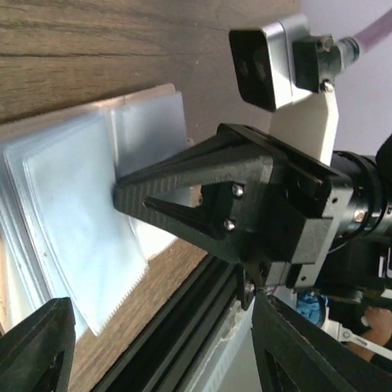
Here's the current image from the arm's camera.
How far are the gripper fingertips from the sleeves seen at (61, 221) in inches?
2.7
